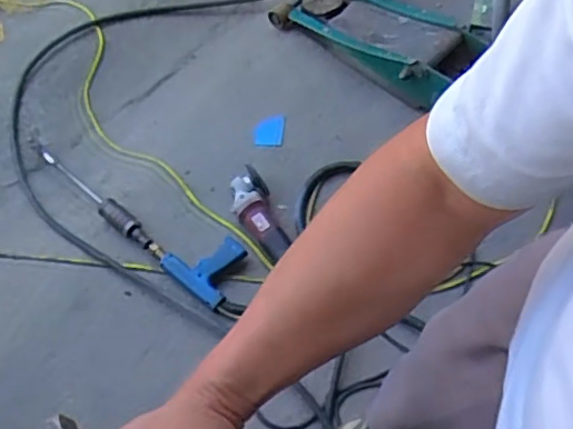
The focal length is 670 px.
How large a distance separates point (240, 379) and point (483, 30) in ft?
4.785

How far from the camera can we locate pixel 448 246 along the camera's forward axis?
41.9 centimetres

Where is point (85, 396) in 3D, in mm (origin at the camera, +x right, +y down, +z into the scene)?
(-397, 359, 1324)

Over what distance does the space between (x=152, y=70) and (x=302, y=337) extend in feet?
4.759

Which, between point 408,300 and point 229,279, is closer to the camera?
point 408,300

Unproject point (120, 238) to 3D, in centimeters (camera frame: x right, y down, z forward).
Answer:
(-36.3, 5.2, 147.0)

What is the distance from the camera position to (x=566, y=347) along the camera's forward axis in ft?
1.164

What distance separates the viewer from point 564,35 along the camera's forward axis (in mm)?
291

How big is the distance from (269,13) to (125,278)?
79.8 centimetres

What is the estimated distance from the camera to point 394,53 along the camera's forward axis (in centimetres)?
158.5

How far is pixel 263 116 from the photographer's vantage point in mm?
1619

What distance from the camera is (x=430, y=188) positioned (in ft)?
1.342

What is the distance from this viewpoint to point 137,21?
5.869 ft

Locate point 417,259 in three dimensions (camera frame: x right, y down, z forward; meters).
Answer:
(0.083, 0.028, 0.420)

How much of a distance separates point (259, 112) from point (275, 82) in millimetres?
96

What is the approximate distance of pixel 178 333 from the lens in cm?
136.8

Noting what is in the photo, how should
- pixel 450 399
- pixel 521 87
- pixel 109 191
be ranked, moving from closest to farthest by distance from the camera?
pixel 521 87 < pixel 450 399 < pixel 109 191

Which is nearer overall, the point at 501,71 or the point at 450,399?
the point at 501,71

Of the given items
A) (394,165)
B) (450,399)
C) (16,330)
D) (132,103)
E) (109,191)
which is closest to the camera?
(394,165)

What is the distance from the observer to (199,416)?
423mm

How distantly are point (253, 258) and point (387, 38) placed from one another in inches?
25.07

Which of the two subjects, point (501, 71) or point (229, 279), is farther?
point (229, 279)

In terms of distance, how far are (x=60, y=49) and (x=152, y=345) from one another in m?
0.844
